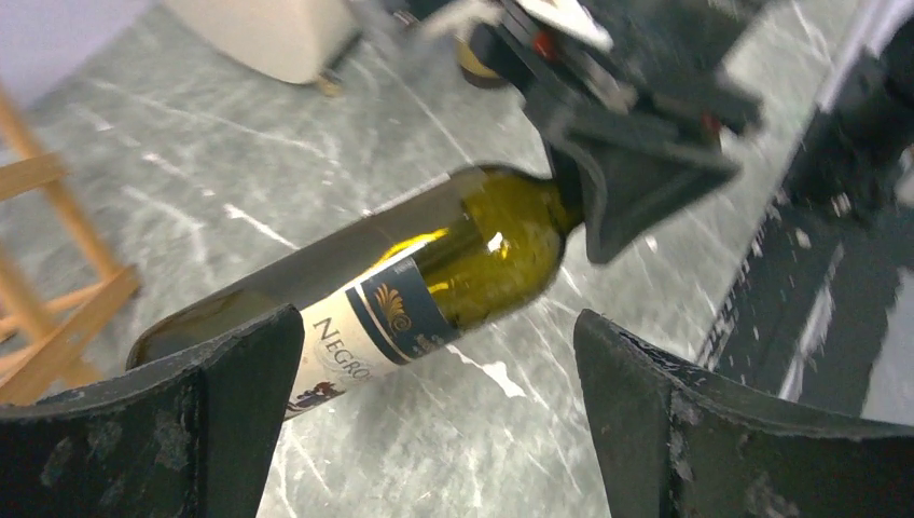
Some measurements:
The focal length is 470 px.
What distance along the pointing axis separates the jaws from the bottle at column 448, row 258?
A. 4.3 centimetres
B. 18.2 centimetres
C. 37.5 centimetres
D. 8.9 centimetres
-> A.
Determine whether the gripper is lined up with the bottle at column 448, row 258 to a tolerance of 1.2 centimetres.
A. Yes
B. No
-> B.
